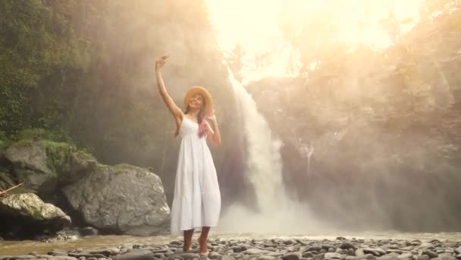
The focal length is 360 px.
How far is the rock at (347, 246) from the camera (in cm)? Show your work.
Edges: (339, 247), (356, 247)
Actual span ≈ 23.2 cm
Apparent span = 356 − 339 = 17 px
Depth = focal length × actual span ÷ apparent span = 360 × 23.2 ÷ 17 = 491.3 cm
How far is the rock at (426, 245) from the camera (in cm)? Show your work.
Edges: (418, 247), (433, 244)
Actual span ≈ 22.2 cm
Apparent span = √((433 − 418)² + (247 − 244)²) = 15 px
Depth = focal length × actual span ÷ apparent span = 360 × 22.2 ÷ 15 = 532.8 cm
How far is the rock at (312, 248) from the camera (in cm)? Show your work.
Edges: (306, 248), (321, 248)
Actual span ≈ 20.4 cm
Apparent span = 321 − 306 = 15 px
Depth = focal length × actual span ÷ apparent span = 360 × 20.4 ÷ 15 = 489.6 cm
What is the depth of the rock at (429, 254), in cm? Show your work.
Edges: (422, 251), (437, 256)
Actual span ≈ 18.3 cm
Apparent span = √((437 − 422)² + (256 − 251)²) = 16 px
Depth = focal length × actual span ÷ apparent span = 360 × 18.3 ÷ 16 = 411.8 cm
